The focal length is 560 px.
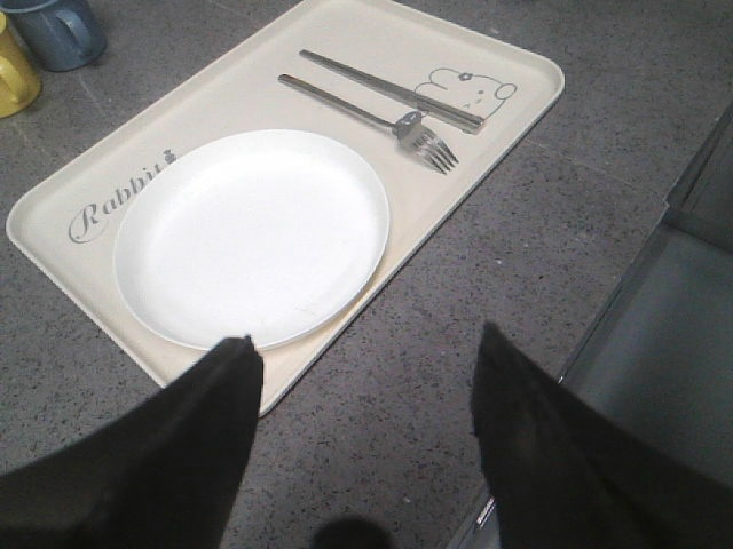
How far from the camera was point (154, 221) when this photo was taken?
0.40m

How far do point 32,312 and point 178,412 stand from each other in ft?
1.15

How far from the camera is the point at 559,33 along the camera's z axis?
1.628 ft

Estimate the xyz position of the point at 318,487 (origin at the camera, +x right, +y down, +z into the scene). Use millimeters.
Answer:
(-25, 125, 295)

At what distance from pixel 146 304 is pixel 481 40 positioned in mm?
347

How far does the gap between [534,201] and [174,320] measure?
25.2cm

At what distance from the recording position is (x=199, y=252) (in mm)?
387

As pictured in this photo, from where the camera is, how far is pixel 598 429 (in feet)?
0.27

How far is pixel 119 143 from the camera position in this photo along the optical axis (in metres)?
0.46

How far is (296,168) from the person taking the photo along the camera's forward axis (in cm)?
42.2

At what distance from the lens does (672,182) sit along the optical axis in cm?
38.9

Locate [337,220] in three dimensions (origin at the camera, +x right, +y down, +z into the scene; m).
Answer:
(-0.021, -0.020, 0.391)

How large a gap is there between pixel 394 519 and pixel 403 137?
0.890ft

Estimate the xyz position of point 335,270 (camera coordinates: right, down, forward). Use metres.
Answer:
(-0.021, 0.014, 0.367)

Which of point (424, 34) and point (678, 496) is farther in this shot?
point (424, 34)

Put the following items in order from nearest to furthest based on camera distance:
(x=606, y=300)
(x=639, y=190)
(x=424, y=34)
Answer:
(x=606, y=300) → (x=639, y=190) → (x=424, y=34)

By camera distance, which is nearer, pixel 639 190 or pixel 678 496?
pixel 678 496

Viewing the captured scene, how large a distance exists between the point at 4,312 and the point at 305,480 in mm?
239

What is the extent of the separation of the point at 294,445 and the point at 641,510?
0.27m

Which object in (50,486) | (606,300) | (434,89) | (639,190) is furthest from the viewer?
(434,89)

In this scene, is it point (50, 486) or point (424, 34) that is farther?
point (424, 34)

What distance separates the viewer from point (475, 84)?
0.47m

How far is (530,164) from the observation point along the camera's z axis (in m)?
0.41
